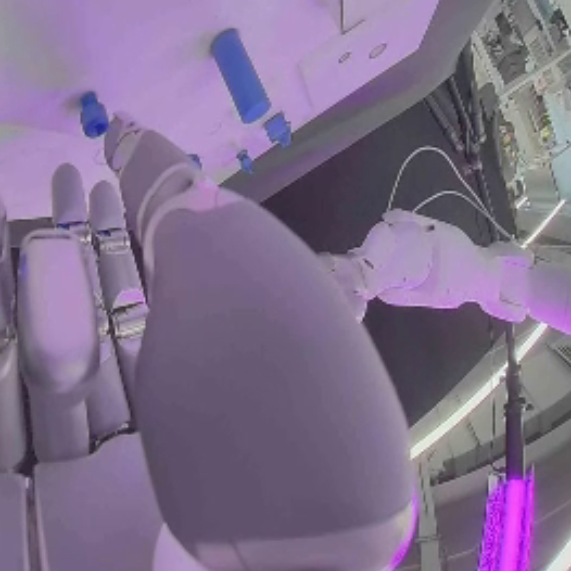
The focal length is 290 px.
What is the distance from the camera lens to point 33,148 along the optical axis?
119 millimetres

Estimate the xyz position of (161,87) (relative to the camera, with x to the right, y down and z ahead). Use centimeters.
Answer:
(-7.1, -9.9, 15.2)

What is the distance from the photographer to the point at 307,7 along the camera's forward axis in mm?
157

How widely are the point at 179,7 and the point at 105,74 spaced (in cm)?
4.8

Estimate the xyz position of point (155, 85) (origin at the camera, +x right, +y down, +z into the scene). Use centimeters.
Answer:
(-7.3, -9.7, 14.6)

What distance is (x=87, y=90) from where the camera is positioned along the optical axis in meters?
0.113

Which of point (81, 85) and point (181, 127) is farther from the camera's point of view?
point (181, 127)

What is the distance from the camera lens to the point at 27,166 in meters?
0.127

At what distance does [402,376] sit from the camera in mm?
1119

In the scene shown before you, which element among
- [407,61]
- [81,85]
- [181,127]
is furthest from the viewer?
[407,61]

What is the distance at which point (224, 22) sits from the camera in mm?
133

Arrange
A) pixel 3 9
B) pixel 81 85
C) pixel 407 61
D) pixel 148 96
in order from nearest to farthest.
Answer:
pixel 3 9, pixel 81 85, pixel 148 96, pixel 407 61

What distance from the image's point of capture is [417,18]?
9.72 inches

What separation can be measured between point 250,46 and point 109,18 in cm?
9.9

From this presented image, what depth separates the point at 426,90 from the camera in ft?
2.040

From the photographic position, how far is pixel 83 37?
0.085 m

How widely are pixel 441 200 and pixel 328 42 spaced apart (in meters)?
0.687

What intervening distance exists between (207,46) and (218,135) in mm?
121

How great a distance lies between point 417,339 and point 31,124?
1203 mm

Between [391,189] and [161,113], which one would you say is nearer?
[161,113]

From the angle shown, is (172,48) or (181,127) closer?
(172,48)

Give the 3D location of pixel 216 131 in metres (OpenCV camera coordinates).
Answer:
(-0.060, -0.115, 0.251)

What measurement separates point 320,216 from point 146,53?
0.697 meters
